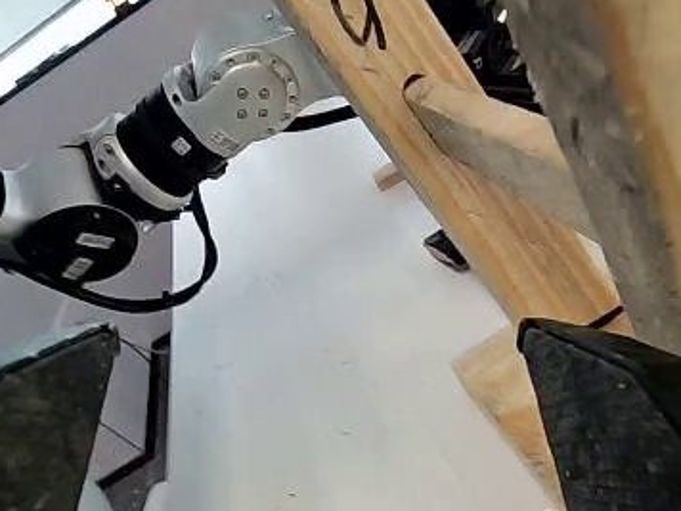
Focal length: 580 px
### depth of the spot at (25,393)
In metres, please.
Around 0.070 m

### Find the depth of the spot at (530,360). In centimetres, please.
Around 9.5 cm

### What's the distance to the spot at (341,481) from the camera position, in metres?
Around 0.294 m

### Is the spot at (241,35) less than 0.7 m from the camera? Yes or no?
Yes

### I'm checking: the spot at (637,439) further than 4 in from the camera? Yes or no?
No

